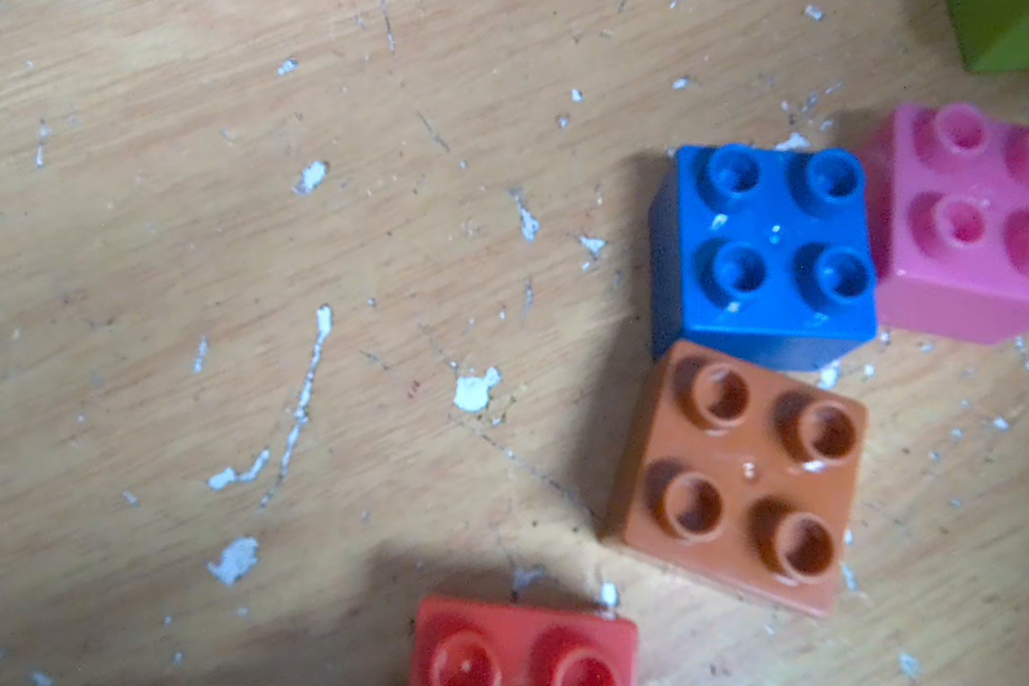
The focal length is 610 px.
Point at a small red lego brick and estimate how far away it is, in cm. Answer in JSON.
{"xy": [518, 675], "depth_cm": 8.5}
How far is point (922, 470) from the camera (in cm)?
11.0
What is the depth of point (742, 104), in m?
0.12
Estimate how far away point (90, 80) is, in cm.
12.2
